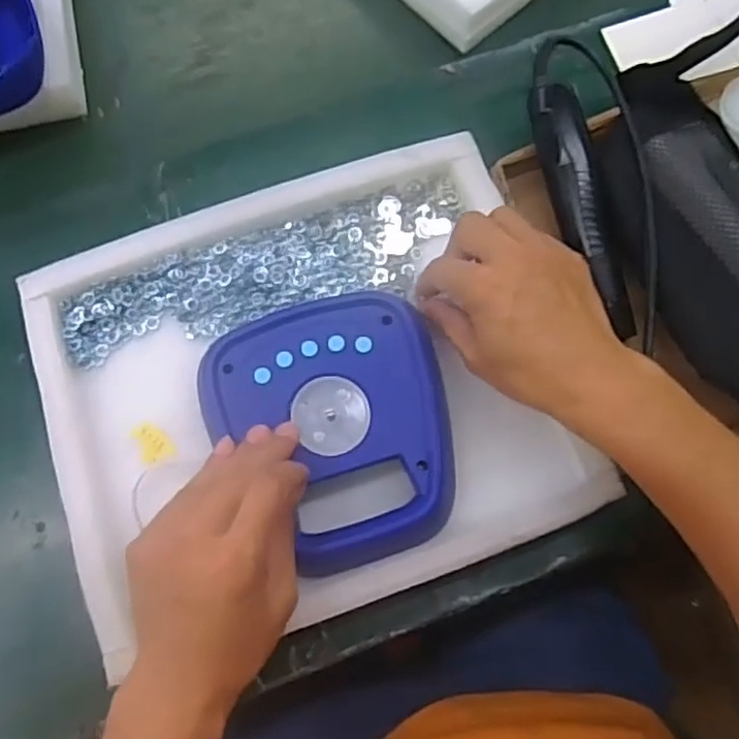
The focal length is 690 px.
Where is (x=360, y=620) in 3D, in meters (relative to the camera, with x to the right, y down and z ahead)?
(-0.008, 0.171, 0.483)

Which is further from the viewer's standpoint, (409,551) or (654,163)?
(654,163)

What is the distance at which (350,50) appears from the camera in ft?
1.946

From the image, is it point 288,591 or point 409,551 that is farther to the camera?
point 409,551

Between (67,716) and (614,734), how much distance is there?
0.385 meters

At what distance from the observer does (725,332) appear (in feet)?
1.732

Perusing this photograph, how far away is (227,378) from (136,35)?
0.353 metres

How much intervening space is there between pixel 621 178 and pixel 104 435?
41.7 centimetres

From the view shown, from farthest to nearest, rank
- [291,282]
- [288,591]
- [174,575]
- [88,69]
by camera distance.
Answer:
[88,69] > [291,282] > [288,591] > [174,575]

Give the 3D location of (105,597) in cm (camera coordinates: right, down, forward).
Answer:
(-17.1, 14.5, 44.4)

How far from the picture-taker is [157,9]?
609mm

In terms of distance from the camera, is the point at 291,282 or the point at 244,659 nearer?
the point at 244,659

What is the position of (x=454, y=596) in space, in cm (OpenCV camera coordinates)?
(5.6, 15.3, 48.3)

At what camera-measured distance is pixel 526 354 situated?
412mm

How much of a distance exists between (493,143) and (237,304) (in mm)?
238

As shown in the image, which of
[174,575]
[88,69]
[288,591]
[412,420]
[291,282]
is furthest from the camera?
[88,69]

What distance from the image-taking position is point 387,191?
52.6cm

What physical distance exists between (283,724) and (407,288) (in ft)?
1.219

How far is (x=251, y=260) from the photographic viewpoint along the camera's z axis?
1.668 ft

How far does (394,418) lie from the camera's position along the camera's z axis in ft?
1.509

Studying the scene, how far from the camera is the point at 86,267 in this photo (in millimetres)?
487

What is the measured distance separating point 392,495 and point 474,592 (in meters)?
0.091

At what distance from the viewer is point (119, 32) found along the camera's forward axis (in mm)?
595
